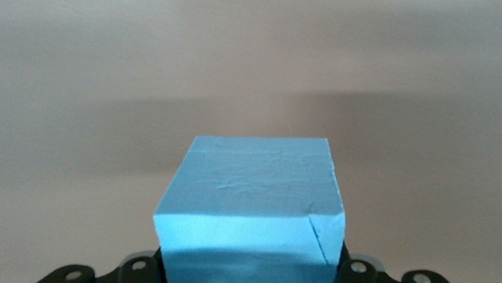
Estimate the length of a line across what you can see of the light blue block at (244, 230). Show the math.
Physical size ≈ 6.4 cm
Edges: (156, 230), (344, 230)
Size in pixels = 344 - 156 = 188 px
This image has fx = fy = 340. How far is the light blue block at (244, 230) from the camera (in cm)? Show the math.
Distance from the camera = focal length · physical size / size in pixels = 340 · 6.4 / 188 = 11.6 cm
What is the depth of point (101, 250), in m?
0.335
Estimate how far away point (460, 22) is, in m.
0.270
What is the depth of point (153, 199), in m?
0.317
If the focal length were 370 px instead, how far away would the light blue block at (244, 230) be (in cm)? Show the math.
Distance from the camera = focal length · physical size / size in pixels = 370 · 6.4 / 188 = 12.6 cm
